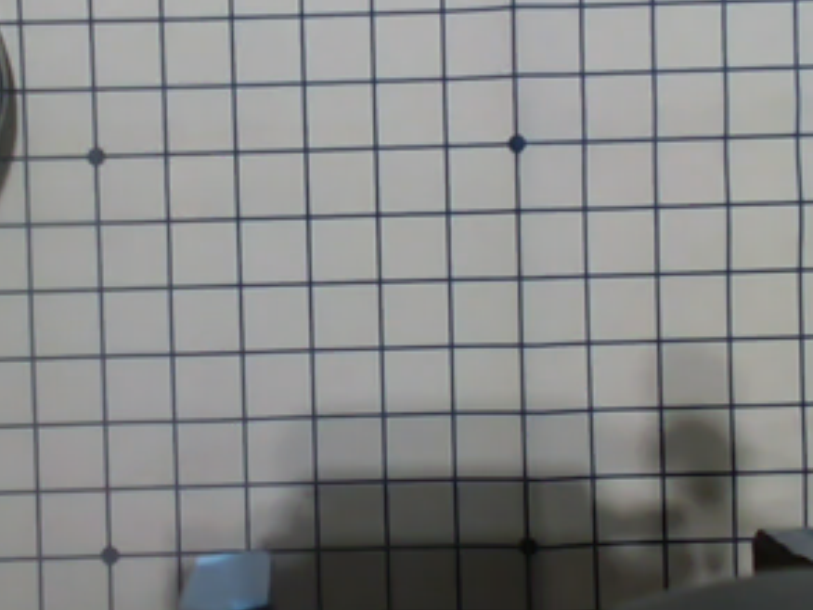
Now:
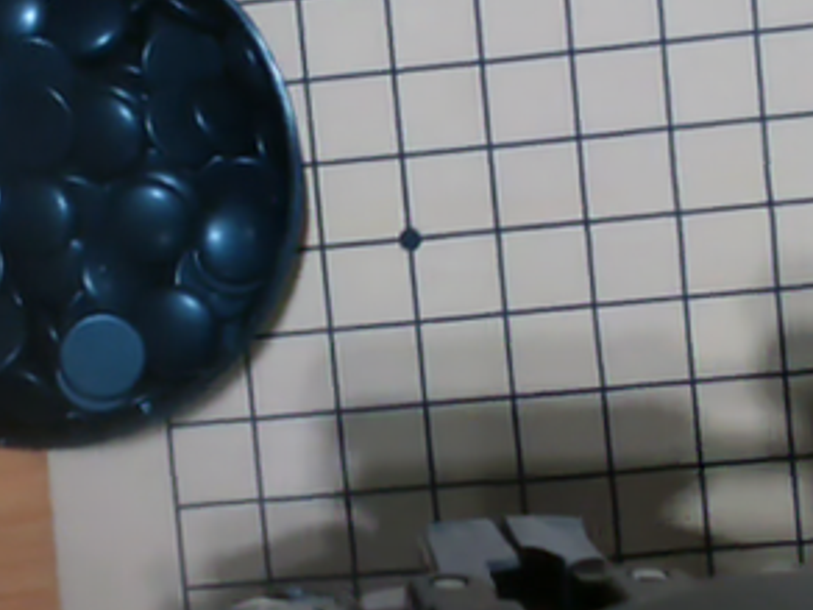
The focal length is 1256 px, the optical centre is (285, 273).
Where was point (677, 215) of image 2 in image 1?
[305, 152]
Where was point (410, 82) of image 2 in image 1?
[104, 31]
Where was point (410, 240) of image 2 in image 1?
[96, 158]
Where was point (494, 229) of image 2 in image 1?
[163, 154]
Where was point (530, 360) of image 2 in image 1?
[184, 259]
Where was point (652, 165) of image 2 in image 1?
[290, 113]
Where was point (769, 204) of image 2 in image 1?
[375, 148]
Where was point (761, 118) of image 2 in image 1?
[372, 81]
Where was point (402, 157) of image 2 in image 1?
[94, 90]
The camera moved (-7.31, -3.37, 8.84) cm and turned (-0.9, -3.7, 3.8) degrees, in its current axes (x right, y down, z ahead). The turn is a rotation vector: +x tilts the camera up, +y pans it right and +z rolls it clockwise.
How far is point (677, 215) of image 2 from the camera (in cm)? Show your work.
In image 1: (305, 152)
Lens distortion: small
With the camera's turn undone = (305, 152) rotated by (0.9, 3.7, -3.8) degrees = (378, 128)
Disparity in x = 378 − 677 = -299 px
Pixels from centre = 378 − 285 = 93 px
Depth = (focal length × move right − pixels from centre × move ahead) / disparity = (1256 × (-7.31) − 93 × 8.84) / (-299) = (-9181.36 − 822.12) / (-299) = -10003.48 / (-299) = 33.5 cm
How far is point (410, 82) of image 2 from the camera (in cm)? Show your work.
In image 1: (104, 31)
Lens distortion: small
With the camera's turn undone = (104, 31) rotated by (0.9, 3.7, -3.8) degrees = (169, 22)
Disparity in x = 169 − 410 = -241 px
Pixels from centre = 169 − 285 = -116 px
Depth = (focal length × move right − pixels from centre × move ahead) / disparity = (1256 × (-7.31) − (-116) × 8.84) / (-241) = (-9181.36 − (-1025.44)) / (-241) = -8155.92 / (-241) = 33.8 cm
